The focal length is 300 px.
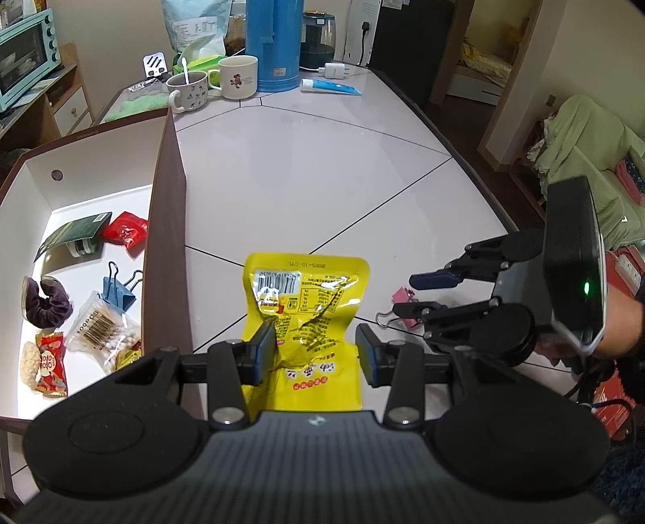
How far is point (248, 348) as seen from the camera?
10.9cm

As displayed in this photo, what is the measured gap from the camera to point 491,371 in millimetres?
78

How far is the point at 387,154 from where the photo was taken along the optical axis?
47.9 centimetres

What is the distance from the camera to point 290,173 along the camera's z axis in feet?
1.378

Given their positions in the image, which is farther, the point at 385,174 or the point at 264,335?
the point at 385,174

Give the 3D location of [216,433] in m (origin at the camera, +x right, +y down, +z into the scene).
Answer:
(-0.021, 0.038, 0.053)

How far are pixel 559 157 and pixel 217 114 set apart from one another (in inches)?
74.85

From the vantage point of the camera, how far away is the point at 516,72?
140.0cm

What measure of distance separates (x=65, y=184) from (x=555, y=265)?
0.528 metres

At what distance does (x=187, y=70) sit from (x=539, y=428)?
0.738 metres

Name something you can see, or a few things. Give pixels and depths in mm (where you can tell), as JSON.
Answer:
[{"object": "blue binder clip", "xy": [119, 292], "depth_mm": 259}, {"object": "blue thermos", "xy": [272, 44], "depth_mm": 498}, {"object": "toothpaste tube", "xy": [331, 86], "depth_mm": 593}, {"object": "purple scrunchie", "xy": [44, 302]}, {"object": "yellow snack packet", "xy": [306, 290], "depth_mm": 165}]

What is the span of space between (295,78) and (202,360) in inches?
26.25

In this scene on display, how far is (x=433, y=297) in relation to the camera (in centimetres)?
32.1

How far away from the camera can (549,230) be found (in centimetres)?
12.0

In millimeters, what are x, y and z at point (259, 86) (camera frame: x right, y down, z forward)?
(-124, -372, 574)

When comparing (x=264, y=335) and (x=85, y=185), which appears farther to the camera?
(x=85, y=185)

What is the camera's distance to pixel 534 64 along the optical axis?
1.225 meters

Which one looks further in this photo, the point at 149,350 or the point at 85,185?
the point at 85,185
